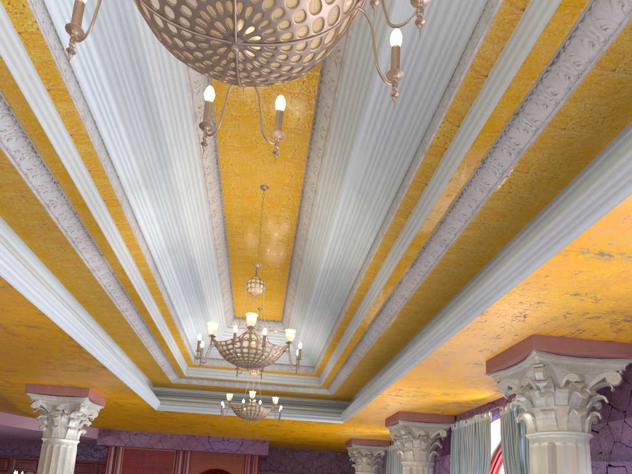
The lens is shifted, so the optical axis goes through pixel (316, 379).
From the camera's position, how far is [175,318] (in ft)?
26.6

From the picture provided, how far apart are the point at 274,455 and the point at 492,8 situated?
1627 centimetres

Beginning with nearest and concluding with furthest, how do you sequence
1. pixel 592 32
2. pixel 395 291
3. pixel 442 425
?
pixel 592 32
pixel 395 291
pixel 442 425

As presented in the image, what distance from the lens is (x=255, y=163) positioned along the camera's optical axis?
17.9ft

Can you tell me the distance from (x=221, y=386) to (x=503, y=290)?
786 cm

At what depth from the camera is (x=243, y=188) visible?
19.4ft

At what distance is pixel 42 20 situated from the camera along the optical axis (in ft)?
9.84

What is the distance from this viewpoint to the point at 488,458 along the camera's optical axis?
799 cm

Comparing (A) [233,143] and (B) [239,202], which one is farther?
(B) [239,202]

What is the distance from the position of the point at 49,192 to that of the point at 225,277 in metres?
4.02

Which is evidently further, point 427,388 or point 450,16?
point 427,388

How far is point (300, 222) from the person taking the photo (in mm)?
6421

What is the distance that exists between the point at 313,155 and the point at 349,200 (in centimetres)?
56

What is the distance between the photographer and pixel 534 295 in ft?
13.5

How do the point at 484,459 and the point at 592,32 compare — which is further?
the point at 484,459

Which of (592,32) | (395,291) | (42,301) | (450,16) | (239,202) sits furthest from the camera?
(239,202)

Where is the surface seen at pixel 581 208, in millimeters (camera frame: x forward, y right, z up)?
(3058, 1537, 985)

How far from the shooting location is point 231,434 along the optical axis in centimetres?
1491

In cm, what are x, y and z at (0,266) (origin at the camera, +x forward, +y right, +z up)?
(422, -252, 90)

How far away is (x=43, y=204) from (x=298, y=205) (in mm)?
2836

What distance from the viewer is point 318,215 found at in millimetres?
5790

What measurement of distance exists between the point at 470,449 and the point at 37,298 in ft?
21.8

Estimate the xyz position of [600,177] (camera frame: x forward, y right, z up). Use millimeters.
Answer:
(2865, 1541, 1093)
